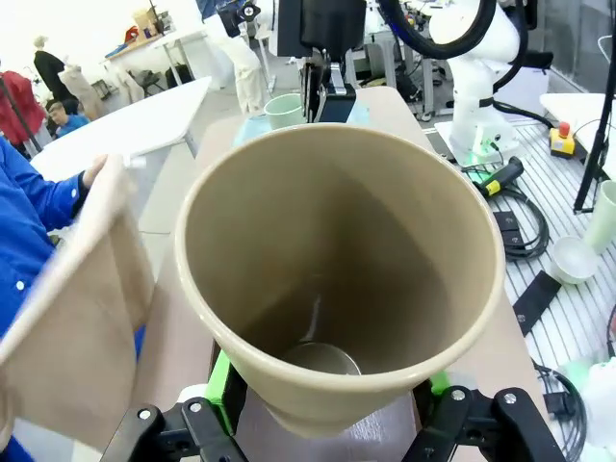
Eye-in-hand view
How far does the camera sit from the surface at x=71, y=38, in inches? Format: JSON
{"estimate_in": 138.2}
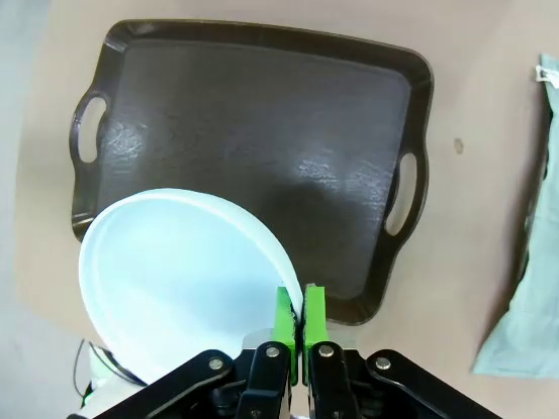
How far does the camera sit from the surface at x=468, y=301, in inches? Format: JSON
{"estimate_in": 14.2}
